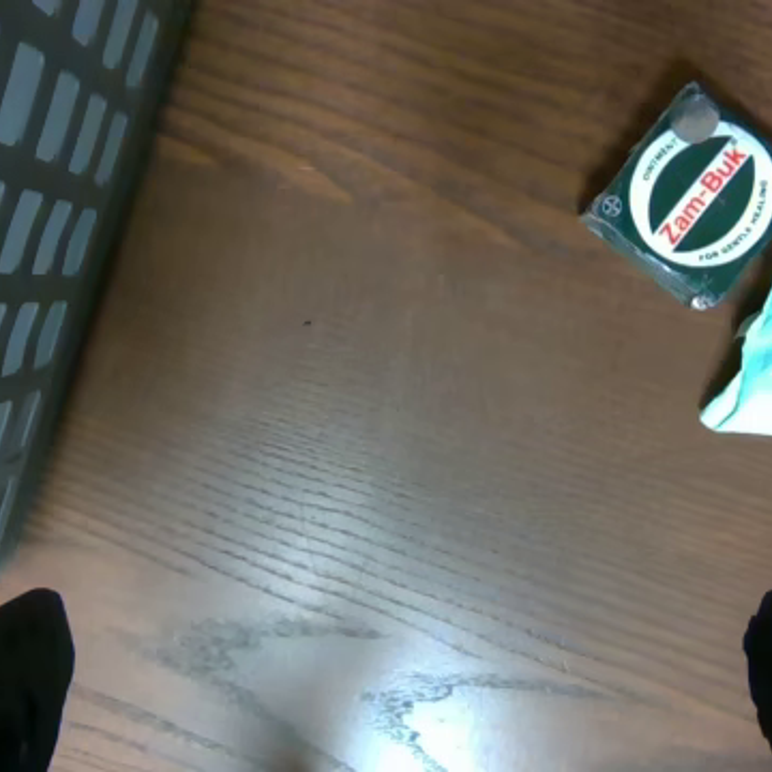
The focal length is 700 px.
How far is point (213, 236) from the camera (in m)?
0.303
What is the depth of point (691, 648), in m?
0.306
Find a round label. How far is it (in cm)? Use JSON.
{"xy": [704, 185], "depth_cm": 26.5}
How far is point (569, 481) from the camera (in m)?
0.303
